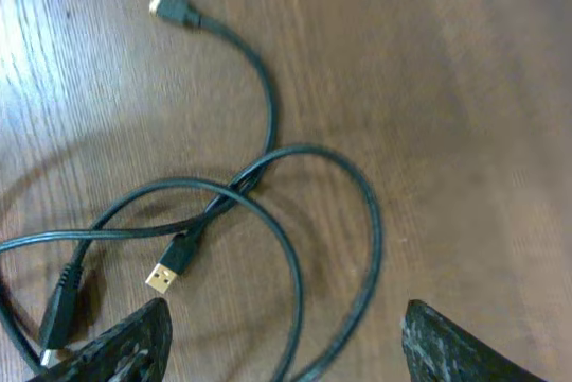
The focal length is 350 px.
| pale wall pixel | not visible |
| pixel of the gold USB plug | [164, 277] |
